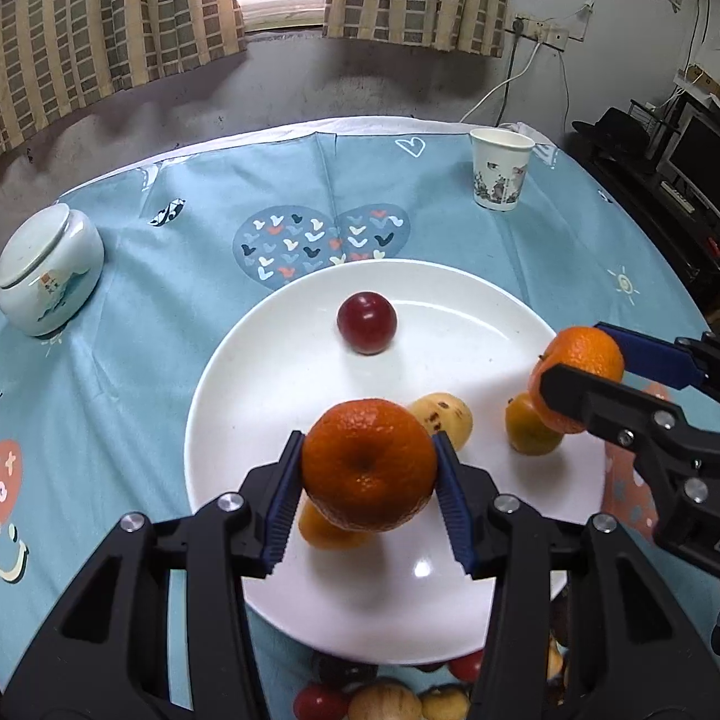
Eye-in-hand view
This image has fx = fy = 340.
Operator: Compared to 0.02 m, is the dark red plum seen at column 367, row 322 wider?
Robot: yes
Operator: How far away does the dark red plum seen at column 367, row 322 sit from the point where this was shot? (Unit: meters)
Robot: 0.209 m
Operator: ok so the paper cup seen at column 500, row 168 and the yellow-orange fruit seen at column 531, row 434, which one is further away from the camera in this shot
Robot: the paper cup
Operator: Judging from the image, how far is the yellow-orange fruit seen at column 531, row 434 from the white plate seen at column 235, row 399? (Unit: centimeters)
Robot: 17.8 cm
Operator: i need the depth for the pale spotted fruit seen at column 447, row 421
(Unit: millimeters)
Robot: 173 mm
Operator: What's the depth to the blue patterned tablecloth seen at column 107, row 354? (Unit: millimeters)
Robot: 220 mm
